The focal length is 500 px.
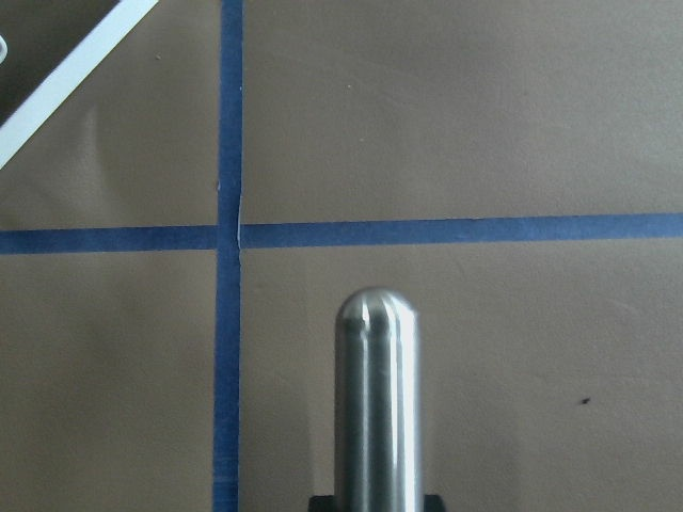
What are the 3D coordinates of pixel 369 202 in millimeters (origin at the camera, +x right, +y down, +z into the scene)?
(11, -23, 199)

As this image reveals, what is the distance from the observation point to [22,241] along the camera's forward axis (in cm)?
20.0

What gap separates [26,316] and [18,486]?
0.211 ft

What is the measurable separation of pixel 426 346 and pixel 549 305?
50 mm

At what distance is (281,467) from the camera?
0.608ft

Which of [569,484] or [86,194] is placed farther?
[86,194]

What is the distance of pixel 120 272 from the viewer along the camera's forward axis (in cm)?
19.8

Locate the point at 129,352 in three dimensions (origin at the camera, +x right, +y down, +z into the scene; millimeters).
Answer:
(-82, 36, 193)

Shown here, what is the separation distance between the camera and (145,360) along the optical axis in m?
0.192

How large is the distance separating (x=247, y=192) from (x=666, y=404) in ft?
0.593

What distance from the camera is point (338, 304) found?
194 millimetres

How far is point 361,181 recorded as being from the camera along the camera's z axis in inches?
7.91

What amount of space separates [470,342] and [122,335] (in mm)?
135

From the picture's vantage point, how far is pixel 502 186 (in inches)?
7.84

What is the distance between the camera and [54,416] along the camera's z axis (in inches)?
7.47

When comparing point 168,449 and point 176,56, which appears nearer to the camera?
point 168,449

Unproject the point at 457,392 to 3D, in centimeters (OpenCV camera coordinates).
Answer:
(4.4, 5.0, 18.8)

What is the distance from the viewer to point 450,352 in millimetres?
190

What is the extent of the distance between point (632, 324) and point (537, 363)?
40 millimetres

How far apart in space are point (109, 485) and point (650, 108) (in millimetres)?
260

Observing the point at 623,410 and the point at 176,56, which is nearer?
the point at 623,410
